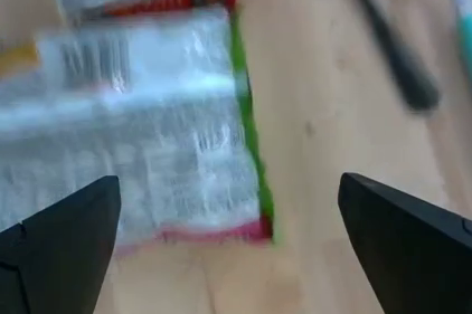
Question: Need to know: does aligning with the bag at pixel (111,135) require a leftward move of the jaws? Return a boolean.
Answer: true

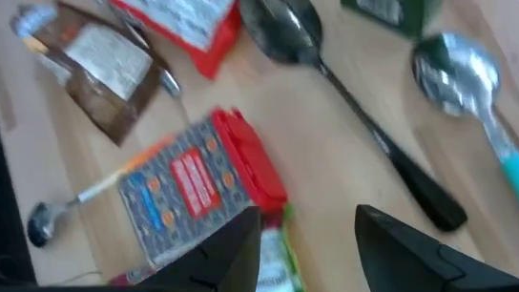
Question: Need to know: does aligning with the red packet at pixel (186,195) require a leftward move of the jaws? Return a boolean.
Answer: true

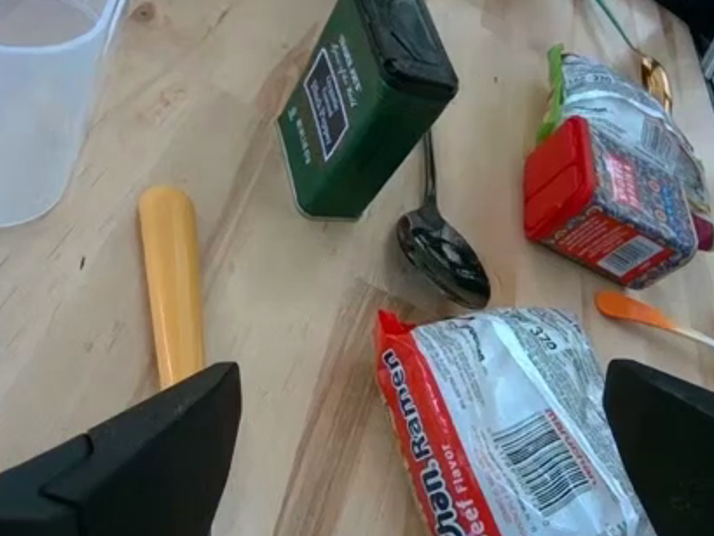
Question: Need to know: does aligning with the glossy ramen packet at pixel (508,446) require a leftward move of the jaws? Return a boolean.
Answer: false

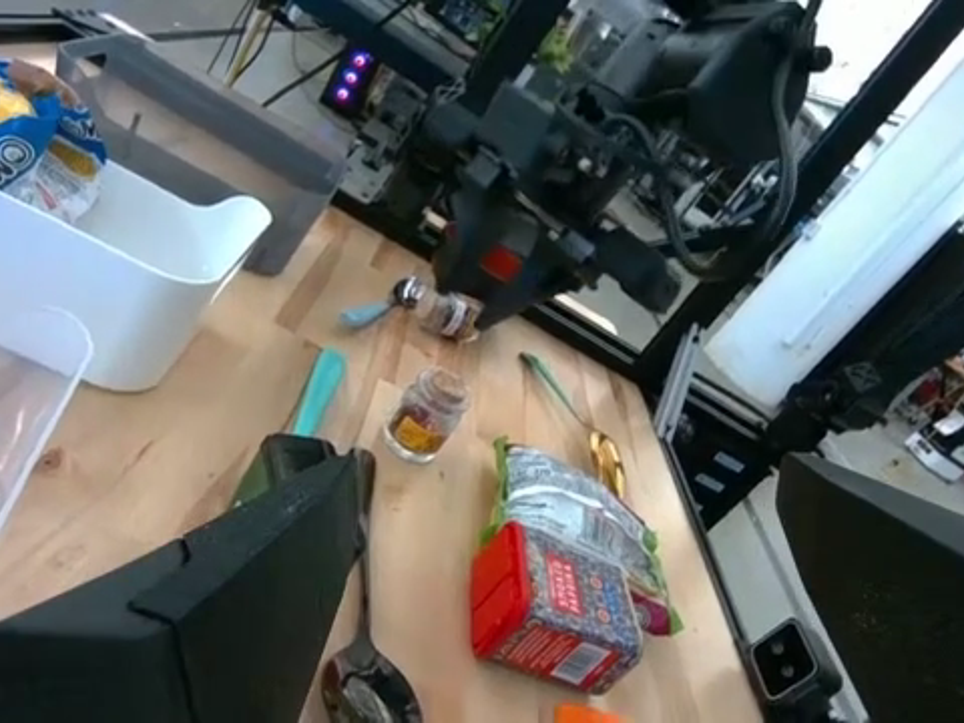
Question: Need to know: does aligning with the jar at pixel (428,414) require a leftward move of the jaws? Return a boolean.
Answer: true

